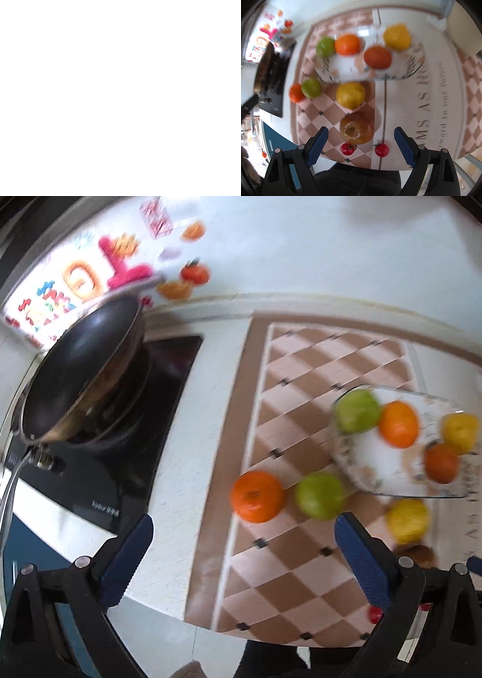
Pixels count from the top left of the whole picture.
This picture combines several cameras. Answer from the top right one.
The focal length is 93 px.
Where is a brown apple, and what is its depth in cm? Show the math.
Location: (356, 130)
Edges: (349, 114), (363, 144)
Span in the image = sqrt((363 - 349)^2 + (144 - 114)^2) = 33 px
Actual span: about 5.9 cm
Distance = focal length * actual span / span in the image = 93 * 5.9 / 33 = 16.6 cm
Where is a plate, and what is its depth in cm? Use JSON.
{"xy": [346, 72], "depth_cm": 21.6}
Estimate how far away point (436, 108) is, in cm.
15.9
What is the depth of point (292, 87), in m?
0.227
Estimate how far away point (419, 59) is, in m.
0.155
